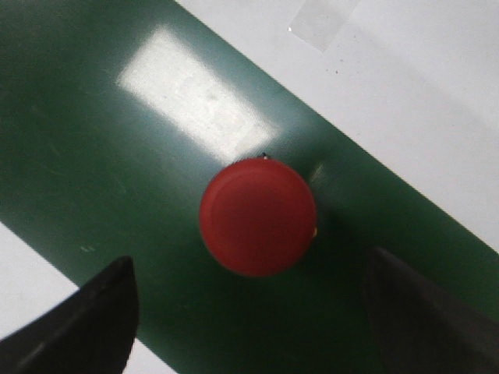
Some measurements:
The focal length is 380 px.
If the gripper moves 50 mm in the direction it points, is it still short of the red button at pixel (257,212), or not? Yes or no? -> no
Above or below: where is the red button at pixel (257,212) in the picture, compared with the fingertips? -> above
